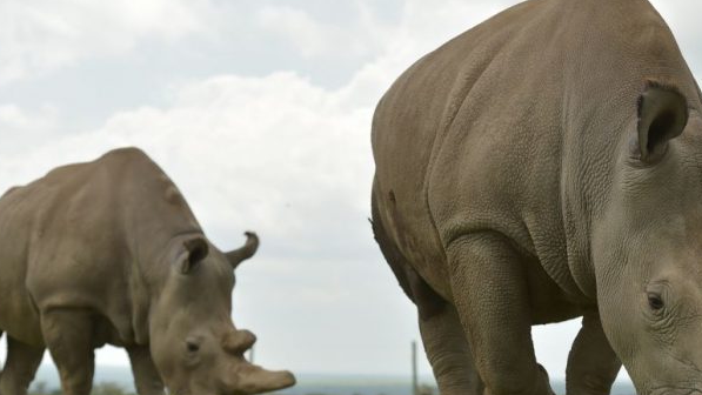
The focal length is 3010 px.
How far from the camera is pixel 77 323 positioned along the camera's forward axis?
31.2m

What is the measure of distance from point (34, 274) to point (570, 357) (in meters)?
14.5

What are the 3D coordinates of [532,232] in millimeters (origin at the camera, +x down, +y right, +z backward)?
(193, 1006, -16706)

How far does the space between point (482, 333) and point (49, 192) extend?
17.3m

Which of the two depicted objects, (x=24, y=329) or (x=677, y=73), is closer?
(x=677, y=73)

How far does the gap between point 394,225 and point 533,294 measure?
3.22m

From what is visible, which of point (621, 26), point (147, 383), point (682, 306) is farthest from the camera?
point (147, 383)

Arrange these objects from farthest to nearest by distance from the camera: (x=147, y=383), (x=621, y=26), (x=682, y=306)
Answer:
(x=147, y=383)
(x=621, y=26)
(x=682, y=306)

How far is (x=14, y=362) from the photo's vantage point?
36.2 m

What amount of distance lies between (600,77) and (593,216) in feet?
3.03

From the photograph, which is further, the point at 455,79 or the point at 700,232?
the point at 455,79

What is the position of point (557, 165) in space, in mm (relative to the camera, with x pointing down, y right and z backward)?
(-178, 1137, -16517)

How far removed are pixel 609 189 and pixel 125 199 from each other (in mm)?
16847

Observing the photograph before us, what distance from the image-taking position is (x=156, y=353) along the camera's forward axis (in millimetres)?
29982

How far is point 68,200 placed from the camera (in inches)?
1294

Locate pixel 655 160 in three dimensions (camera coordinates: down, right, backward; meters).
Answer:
(-0.18, 1.51, -14.86)

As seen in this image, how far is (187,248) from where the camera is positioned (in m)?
29.5

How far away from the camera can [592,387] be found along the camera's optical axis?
17918 mm

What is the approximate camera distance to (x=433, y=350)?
70.3ft

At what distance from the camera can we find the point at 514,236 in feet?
55.6

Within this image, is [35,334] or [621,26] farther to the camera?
[35,334]

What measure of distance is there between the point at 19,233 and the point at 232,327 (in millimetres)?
4537

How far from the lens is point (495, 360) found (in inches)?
671
